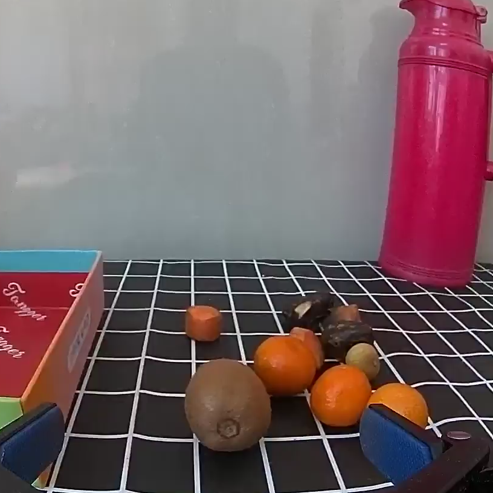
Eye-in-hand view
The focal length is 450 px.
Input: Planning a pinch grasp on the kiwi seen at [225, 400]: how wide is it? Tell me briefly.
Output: Just about 0.046 m.
